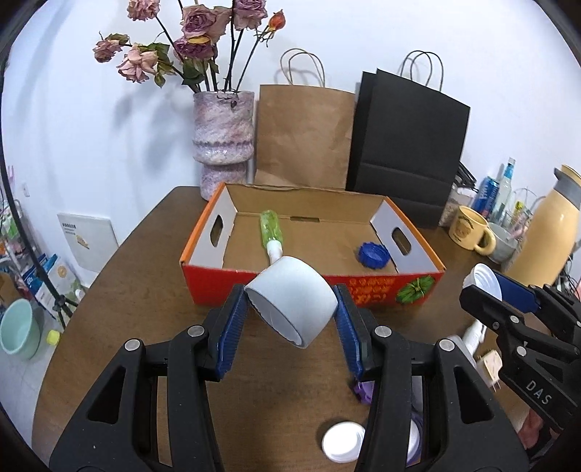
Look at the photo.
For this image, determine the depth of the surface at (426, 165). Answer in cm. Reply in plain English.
Close to 40.0cm.
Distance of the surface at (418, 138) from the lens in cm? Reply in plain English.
The surface at (418, 138) sits about 37.3cm away.
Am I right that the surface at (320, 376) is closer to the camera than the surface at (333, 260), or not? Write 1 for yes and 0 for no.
1
